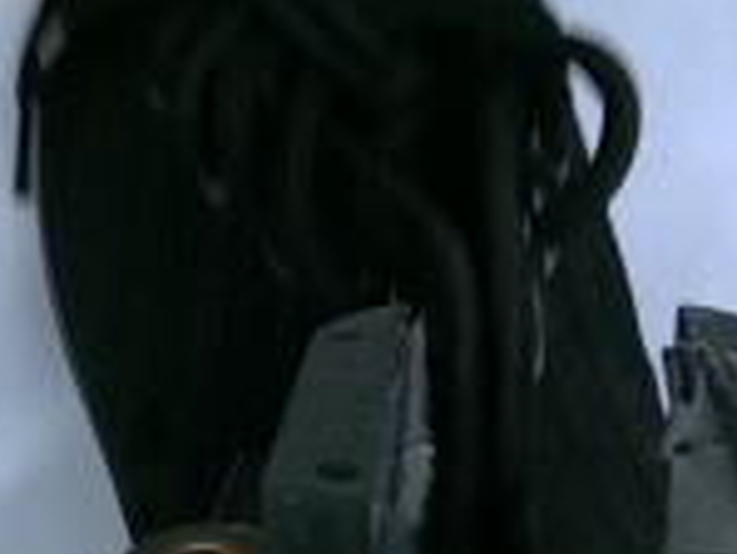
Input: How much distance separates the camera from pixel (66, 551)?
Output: approximately 19.9 centimeters
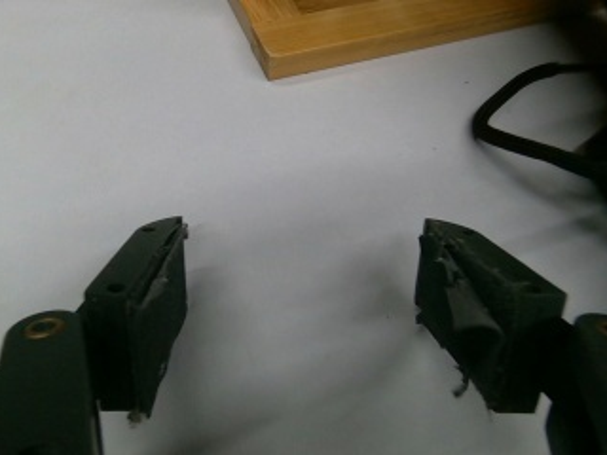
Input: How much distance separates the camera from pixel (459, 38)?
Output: approximately 17.1 centimeters
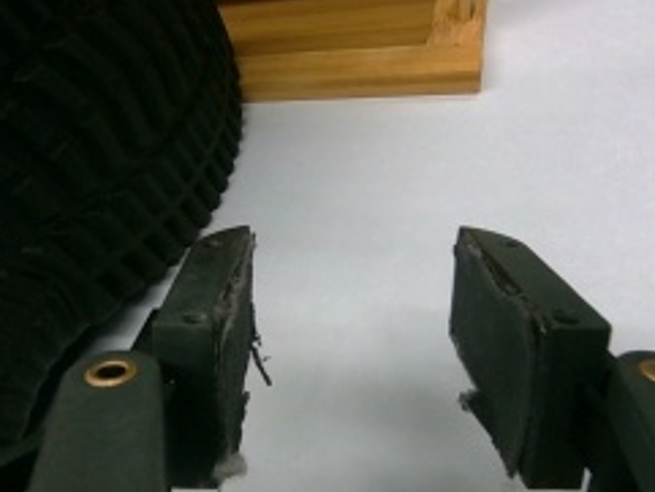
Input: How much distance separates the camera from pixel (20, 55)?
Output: approximately 13.1 centimeters
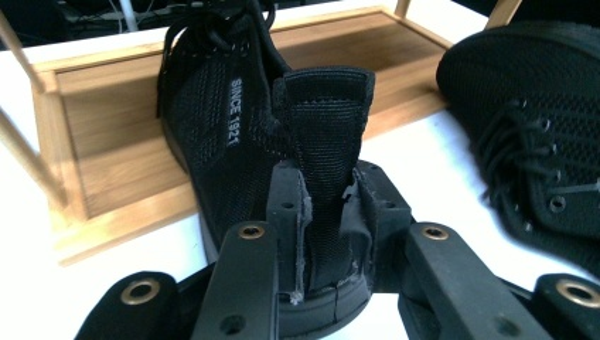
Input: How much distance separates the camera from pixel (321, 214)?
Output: approximately 10.7 centimeters
